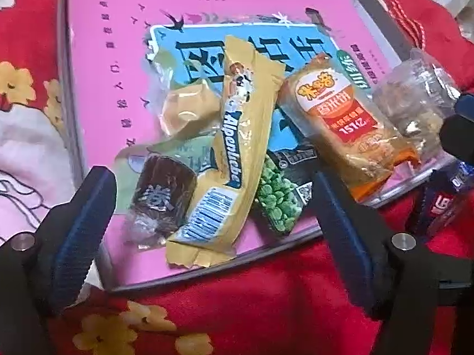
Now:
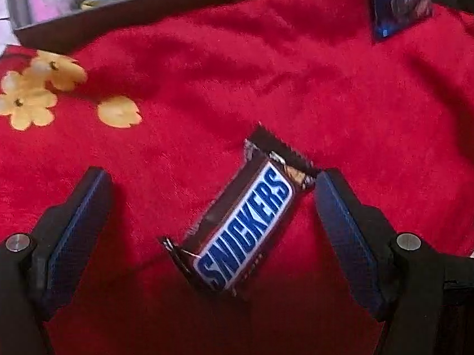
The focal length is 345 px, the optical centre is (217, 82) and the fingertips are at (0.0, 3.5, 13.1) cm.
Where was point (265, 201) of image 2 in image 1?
out of view
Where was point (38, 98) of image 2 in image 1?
[119, 334]
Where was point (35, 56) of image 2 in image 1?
[125, 310]
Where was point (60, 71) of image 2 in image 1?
[151, 324]
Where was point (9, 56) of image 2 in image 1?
[94, 304]
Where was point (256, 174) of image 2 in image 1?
out of view
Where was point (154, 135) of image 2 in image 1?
out of view
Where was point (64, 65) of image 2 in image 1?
[156, 320]
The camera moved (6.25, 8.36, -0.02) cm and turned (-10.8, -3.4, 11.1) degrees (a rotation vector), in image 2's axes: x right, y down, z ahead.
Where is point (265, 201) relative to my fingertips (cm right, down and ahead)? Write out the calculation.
Match in image 1: out of view, so can't triangulate
Depth ≈ 12.8 cm
Right of the camera ≈ 1.9 cm
Down from the camera ≈ 4.6 cm
Offset = (right, down, depth) - fingertips = (1.9, 4.6, 12.8) - (0.0, 3.5, 13.1) = (1.9, 1.1, -0.3) cm
Between the fingers? maybe
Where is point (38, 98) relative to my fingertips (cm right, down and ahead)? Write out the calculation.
Match in image 1: (119, 334)
Lens distortion: too large to triangulate
Depth ≈ 13.4 cm
Right of the camera ≈ -7.7 cm
Down from the camera ≈ 0.7 cm
Offset = (right, down, depth) - fingertips = (-7.7, 0.7, 13.4) - (0.0, 3.5, 13.1) = (-7.7, -2.8, 0.3) cm
Between the fingers? no
